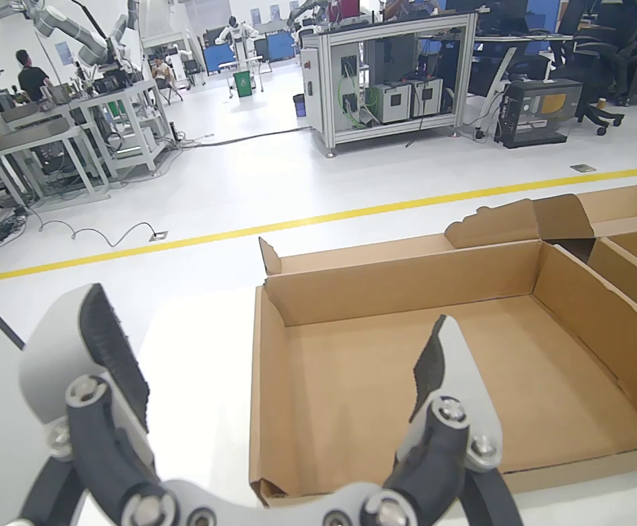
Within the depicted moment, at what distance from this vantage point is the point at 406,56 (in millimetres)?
3292

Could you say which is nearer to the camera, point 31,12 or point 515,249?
point 515,249

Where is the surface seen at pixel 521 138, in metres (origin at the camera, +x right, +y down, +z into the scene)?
(1.611, -0.985, 2.856)

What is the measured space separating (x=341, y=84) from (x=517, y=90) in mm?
1346

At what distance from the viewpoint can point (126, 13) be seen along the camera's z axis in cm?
372.3

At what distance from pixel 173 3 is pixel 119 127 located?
2548 mm

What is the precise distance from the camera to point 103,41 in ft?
9.751

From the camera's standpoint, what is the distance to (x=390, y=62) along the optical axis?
320.3 centimetres

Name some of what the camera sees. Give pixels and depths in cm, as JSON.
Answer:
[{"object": "cardboard box", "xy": [408, 291], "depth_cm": 38.8}]

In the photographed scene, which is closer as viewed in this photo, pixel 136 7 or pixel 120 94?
pixel 120 94

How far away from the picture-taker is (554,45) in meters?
3.008

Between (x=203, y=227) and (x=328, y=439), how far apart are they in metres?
2.225

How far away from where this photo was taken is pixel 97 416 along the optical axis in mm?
63

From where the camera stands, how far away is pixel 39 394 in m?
0.068

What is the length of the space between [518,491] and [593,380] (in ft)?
0.459

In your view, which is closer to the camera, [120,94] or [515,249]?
[515,249]

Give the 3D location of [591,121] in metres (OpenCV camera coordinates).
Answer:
(2.412, -1.251, 3.151)

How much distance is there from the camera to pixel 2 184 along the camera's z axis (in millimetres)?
2991
